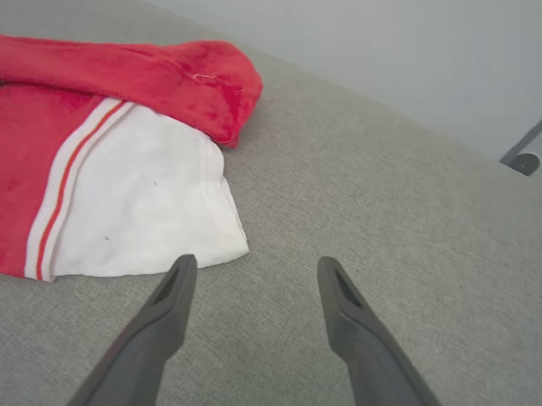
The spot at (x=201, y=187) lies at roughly 20.8 centimeters from the camera.
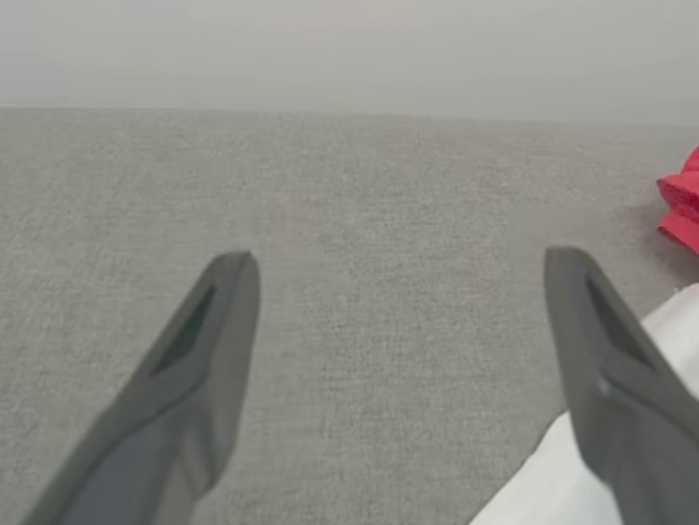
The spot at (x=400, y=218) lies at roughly 33.5 centimeters from the camera.
